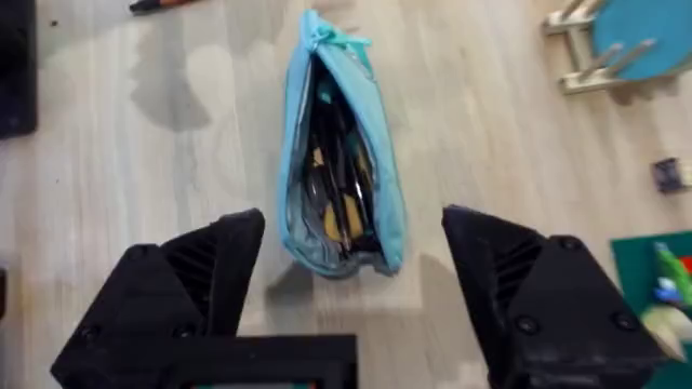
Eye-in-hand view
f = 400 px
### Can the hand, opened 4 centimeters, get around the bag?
no

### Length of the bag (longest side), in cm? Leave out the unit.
19.6

